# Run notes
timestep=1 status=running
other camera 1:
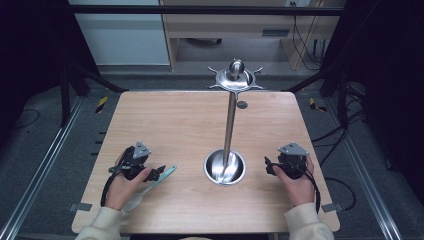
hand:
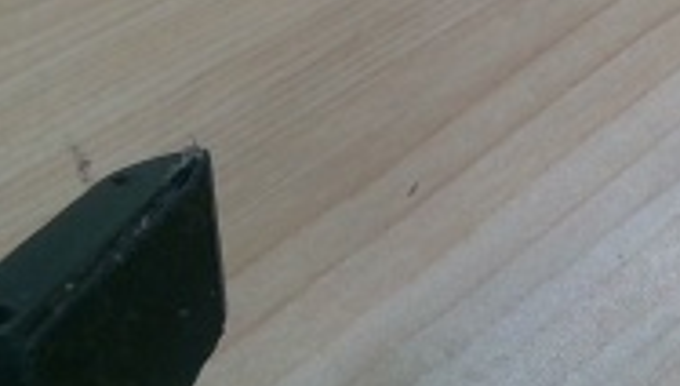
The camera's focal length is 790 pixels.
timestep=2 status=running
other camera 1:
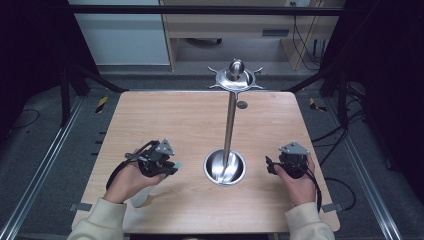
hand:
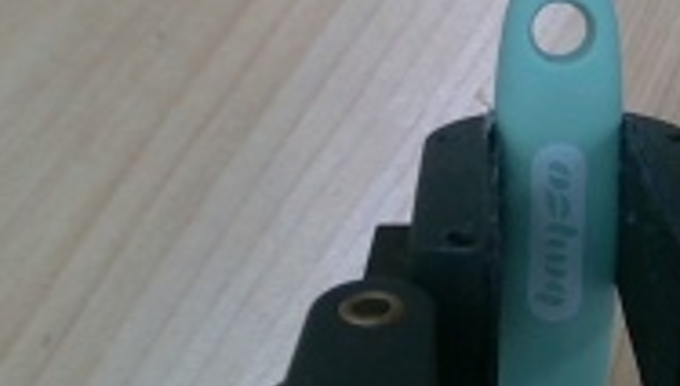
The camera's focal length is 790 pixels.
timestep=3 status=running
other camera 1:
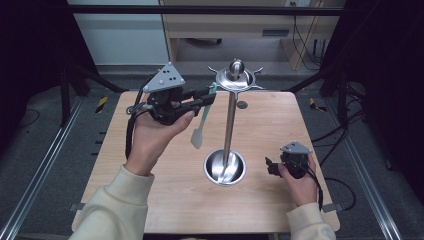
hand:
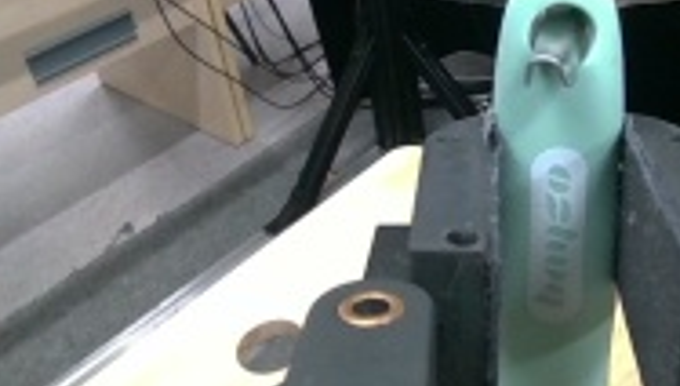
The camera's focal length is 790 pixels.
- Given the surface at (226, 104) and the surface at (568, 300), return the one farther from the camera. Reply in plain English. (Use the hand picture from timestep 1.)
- Of the surface at (226, 104) and the surface at (568, 300), the one with the larger depth is the surface at (226, 104).
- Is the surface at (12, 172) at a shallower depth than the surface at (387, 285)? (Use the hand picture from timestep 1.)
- nope
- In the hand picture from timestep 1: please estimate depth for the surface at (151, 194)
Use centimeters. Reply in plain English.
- The camera is separated from the surface at (151, 194) by 8.6 centimeters.
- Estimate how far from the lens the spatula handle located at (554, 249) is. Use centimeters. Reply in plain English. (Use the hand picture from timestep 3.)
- The spatula handle located at (554, 249) is at a depth of 11.4 centimeters.
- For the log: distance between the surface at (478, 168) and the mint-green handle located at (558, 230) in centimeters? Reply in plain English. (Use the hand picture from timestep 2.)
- The segment joining the surface at (478, 168) and the mint-green handle located at (558, 230) has a length of 2.1 centimeters.
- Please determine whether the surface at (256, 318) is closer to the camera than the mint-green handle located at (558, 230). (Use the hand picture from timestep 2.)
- nope
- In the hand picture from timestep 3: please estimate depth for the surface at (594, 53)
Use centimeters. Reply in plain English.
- From the look of it, the surface at (594, 53) is 9.6 centimeters from the camera.
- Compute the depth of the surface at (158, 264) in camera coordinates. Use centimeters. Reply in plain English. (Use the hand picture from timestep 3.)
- From the lens, the surface at (158, 264) is about 160.5 centimeters away.
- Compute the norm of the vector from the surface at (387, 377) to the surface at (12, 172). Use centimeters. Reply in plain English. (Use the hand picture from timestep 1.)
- Measured in 3D, the distance from the surface at (387, 377) to the surface at (12, 172) is 9.2 centimeters.
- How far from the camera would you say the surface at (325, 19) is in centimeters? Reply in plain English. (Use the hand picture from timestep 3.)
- From the look of it, the surface at (325, 19) is 170.0 centimeters from the camera.
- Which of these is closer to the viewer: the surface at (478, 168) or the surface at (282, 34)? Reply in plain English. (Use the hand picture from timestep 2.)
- Of the surface at (478, 168) and the surface at (282, 34), the one in front from the camera's view is the surface at (478, 168).
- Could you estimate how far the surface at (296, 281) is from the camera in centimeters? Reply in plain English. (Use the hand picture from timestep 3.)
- Along the camera's viewing axis, the surface at (296, 281) is 63.4 centimeters out.
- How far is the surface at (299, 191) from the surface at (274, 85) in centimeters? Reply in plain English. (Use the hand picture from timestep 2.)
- The distance separating the surface at (299, 191) and the surface at (274, 85) is roughly 2.8 centimeters.
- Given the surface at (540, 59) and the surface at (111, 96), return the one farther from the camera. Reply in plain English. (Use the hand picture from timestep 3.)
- Between the surface at (111, 96) and the surface at (540, 59), the one that lies farther from the camera is the surface at (111, 96).
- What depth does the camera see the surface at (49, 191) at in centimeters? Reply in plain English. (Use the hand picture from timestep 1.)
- Measured from the camera, the surface at (49, 191) is 17.3 centimeters away.
